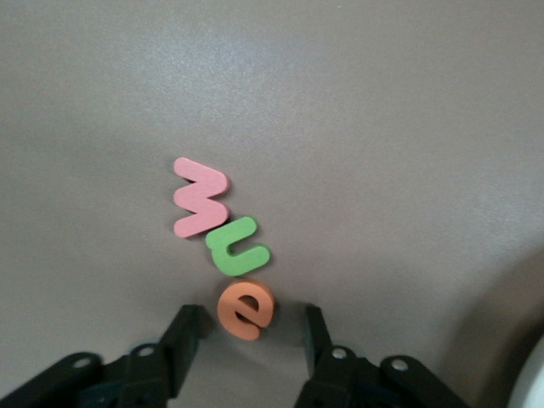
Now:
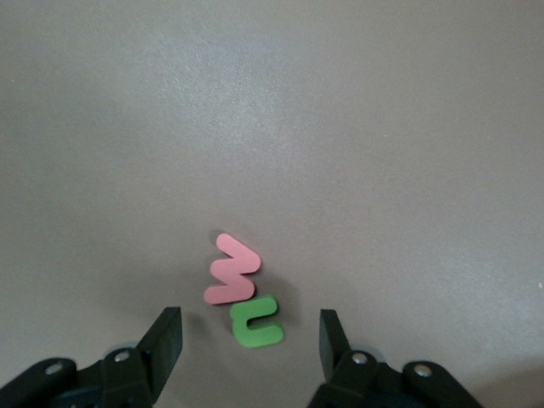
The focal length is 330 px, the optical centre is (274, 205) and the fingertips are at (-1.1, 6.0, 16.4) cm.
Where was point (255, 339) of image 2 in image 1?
[240, 265]
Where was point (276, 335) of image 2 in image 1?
[262, 256]
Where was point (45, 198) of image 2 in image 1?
out of view
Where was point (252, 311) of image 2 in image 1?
[230, 235]
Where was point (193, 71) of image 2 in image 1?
out of view
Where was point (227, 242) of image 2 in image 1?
[185, 166]
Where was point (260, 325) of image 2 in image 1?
[242, 249]
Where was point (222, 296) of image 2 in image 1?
[193, 226]
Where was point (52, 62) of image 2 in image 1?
out of view
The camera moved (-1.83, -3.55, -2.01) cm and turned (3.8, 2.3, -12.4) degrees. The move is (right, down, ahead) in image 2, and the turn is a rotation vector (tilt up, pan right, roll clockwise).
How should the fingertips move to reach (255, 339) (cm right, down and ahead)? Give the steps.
In image 1: (240, 265)
Lens distortion: small
Corrected for the turn = (240, 265) rotated by (-3.8, -2.3, 12.4) degrees = (211, 278)
Parallax in y = 278 − 339 = -61 px
Pixels from centre = 278 − 205 = 73 px
Depth = (focal length × move down − pixels from centre × move ahead) ÷ parallax = (330 × (-3.55) − 73 × (-2.01)) ÷ (-61) = (-1171.5 − (-146.73)) ÷ (-61) = -1024.77 ÷ (-61) = 16.8 cm
Right of the camera = (x − centre x) × depth ÷ focal length = (255 − 274) × 16.8 ÷ 330 = -1.0 cm
Down from the camera = (y − centre y) × depth ÷ focal length = (339 − 205) × 16.8 ÷ 330 = 6.8 cm
Offset = (right, down, depth) − fingertips = (-1.0, 6.8, 16.8) − (-1.1, 6.0, 16.4) = (0.1, 0.8, 0.4) cm
If I closed now, would that point be between the fingertips? yes
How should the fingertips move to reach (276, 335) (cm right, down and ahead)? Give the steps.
In image 1: (262, 256)
Lens distortion: small
Corrected for the turn = (262, 256) rotated by (-3.8, -2.3, 12.4) degrees = (235, 273)
Parallax in y = 273 − 335 = -62 px
Pixels from centre = 273 − 205 = 68 px
Depth = (focal length × move down − pixels from centre × move ahead) ÷ parallax = (330 × (-3.55) − 68 × (-2.01)) ÷ (-62) = (-1171.5 − (-136.68)) ÷ (-62) = -1034.82 ÷ (-62) = 16.7 cm
Right of the camera = (x − centre x) × depth ÷ focal length = (276 − 274) × 16.7 ÷ 330 = 0.1 cm
Down from the camera = (y − centre y) × depth ÷ focal length = (335 − 205) × 16.7 ÷ 330 = 6.6 cm
Offset = (right, down, depth) − fingertips = (0.1, 6.6, 16.7) − (-1.1, 6.0, 16.4) = (1.2, 0.6, 0.3) cm
If I closed now, would that point be between the fingertips? yes
